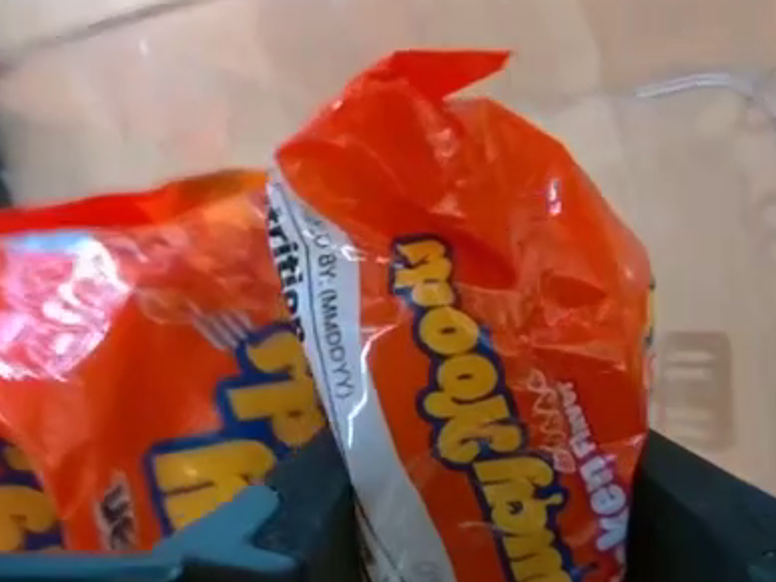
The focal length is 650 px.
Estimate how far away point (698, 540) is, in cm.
6.5
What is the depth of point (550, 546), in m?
0.07
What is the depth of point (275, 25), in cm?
19.8
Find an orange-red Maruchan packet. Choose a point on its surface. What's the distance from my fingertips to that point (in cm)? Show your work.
Where the fingertips would meet: pixel (475, 421), depth ≈ 11.0 cm
Orange-red Maruchan packet: pixel (464, 267), depth ≈ 7.6 cm
Forward = object depth - fingertip depth = 7.6 - 11.0 = -3.4 cm
Right of the fingertips ≈ -0.4 cm
Down from the fingertips ≈ -2.4 cm
Distance = sqrt(forward^2 + right^2 + down^2) = sqrt((-3.4)^2 + (-0.4)^2 + (-2.4)^2) = 4.2 cm
